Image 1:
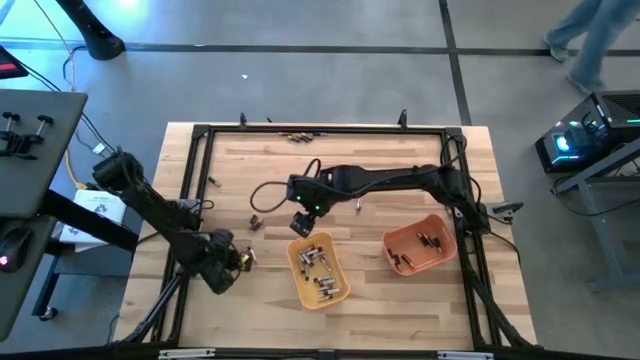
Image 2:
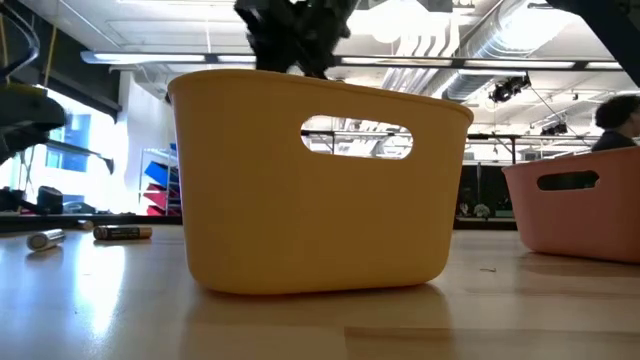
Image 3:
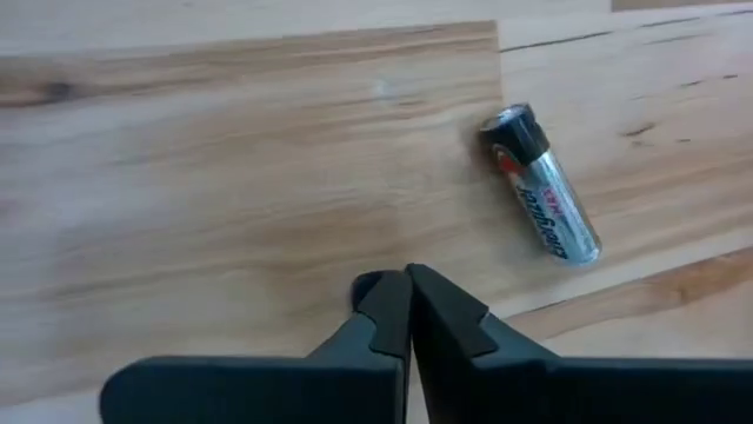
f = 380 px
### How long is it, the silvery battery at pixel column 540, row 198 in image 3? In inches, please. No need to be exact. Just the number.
2

